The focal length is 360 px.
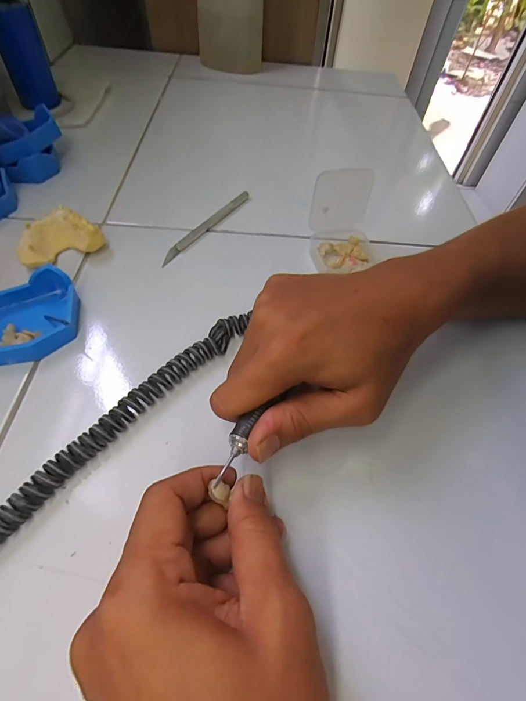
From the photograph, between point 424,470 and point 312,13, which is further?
point 312,13

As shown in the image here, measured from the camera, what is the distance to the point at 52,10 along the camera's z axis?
626 mm

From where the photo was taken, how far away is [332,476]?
0.737 ft

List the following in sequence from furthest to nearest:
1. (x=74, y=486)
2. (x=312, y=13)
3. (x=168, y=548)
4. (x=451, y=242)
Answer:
1. (x=312, y=13)
2. (x=451, y=242)
3. (x=74, y=486)
4. (x=168, y=548)

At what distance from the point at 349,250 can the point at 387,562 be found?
257 millimetres

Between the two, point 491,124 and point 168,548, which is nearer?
point 168,548

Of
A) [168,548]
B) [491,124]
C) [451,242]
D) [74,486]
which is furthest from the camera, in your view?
[491,124]

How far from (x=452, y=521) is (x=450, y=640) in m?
0.06

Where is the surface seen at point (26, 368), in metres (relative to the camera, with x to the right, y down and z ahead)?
(-0.172, 0.013, 0.260)

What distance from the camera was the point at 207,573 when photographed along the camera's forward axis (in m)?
0.17

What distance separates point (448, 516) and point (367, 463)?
53 millimetres

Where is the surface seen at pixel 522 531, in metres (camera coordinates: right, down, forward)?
(0.154, 0.107, 0.213)

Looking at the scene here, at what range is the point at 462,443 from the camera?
24.5cm

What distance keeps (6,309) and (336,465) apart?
27.5cm

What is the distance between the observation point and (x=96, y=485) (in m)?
0.21

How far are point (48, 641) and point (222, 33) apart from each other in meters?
0.80

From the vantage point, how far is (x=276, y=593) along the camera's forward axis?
13.7 cm

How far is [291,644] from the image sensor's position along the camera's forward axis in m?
0.13

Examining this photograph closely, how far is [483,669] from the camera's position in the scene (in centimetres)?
17.6

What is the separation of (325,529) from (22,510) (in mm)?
168

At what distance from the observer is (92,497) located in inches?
8.29

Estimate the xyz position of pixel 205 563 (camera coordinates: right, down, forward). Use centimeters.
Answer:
(-2.8, 10.4, 17.5)
